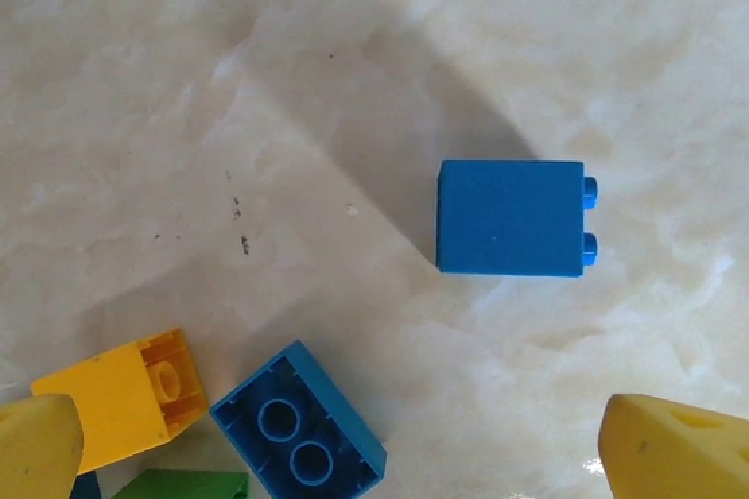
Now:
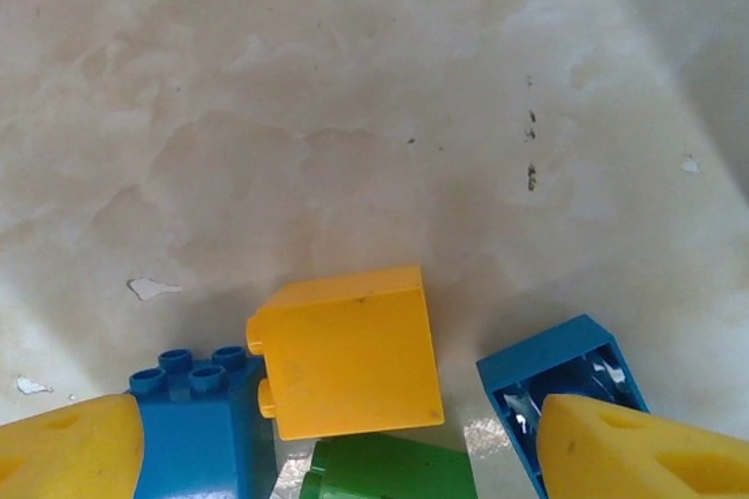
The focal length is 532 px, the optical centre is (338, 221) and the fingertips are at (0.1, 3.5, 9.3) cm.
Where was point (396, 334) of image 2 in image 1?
[124, 379]
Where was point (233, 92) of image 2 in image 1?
[31, 227]
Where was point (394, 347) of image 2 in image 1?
[124, 389]
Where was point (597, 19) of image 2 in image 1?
[264, 123]
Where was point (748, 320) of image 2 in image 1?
[425, 318]
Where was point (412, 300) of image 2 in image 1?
[131, 351]
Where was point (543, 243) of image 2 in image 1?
[263, 291]
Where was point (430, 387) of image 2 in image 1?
[155, 415]
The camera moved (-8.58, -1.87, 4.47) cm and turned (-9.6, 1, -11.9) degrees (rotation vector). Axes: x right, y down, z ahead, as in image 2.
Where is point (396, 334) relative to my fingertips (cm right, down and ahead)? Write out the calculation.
Same point in image 1: (124, 379)
Lens distortion: small
Corrected for the turn = (124, 379) rotated by (9.6, -1, 11.9) degrees = (101, 240)
Shift in x = 101 − 396 = -295 px
Pixels from centre = 101 − 338 = -237 px
Depth = (focal length × move right − pixels from centre × move ahead) ÷ shift = (532 × (-8.58) − (-237) × 4.47) ÷ (-295) = (-4564.56 − (-1059.39)) ÷ (-295) = -3505.17 ÷ (-295) = 11.9 cm
Right of the camera = (x − centre x) × depth ÷ focal length = (396 − 338) × 11.9 ÷ 532 = 1.3 cm
Down from the camera = (y − centre y) × depth ÷ focal length = (334 − 221) × 11.9 ÷ 532 = 2.5 cm
Offset = (right, down, depth) − fingertips = (1.3, 2.5, 11.9) − (0.1, 3.5, 9.3) = (1.2, -1.0, 2.6) cm
Would the fingertips close on that exact spot? no
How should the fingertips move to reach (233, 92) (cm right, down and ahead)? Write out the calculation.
Same point in image 1: (31, 227)
Lens distortion: small
Corrected for the turn = (31, 227) rotated by (9.6, -1, 11.9) degrees = (26, 70)
Shift in x = 26 − 233 = -207 px
Pixels from centre = 26 − 338 = -312 px
Depth = (focal length × move right − pixels from centre × move ahead) ÷ shift = (532 × (-8.58) − (-312) × 4.47) ÷ (-207) = (-4564.56 − (-1394.64)) ÷ (-207) = -3169.92 ÷ (-207) = 15.3 cm
Right of the camera = (x − centre x) × depth ÷ focal length = (233 − 338) × 15.3 ÷ 532 = -3.0 cm
Down from the camera = (y − centre y) × depth ÷ focal length = (92 − 221) × 15.3 ÷ 532 = -3.7 cm
Offset = (right, down, depth) − fingertips = (-3.0, -3.7, 15.3) − (0.1, 3.5, 9.3) = (-3.1, -7.2, 6.0) cm
Would the fingertips close on that exact spot? no
